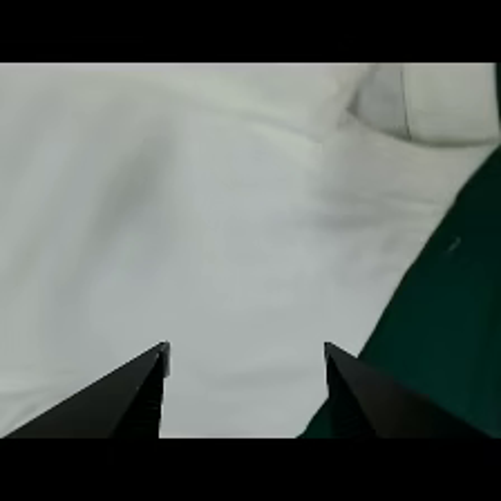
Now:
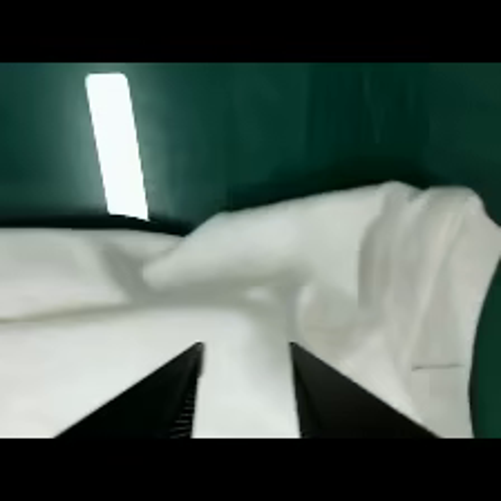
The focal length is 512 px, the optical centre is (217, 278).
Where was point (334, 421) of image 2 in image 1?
on the gripper
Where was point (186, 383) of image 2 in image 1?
on the gripper
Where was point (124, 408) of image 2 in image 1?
on the gripper
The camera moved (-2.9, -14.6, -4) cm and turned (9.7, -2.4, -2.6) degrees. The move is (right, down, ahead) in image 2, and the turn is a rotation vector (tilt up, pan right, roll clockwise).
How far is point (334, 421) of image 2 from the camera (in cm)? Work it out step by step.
Match in image 1: it moves with the camera, so can't triangulate
Estimated depth ≈ 11.5 cm
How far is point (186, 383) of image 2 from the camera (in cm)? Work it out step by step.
Match in image 1: it moves with the camera, so can't triangulate
Estimated depth ≈ 13.8 cm
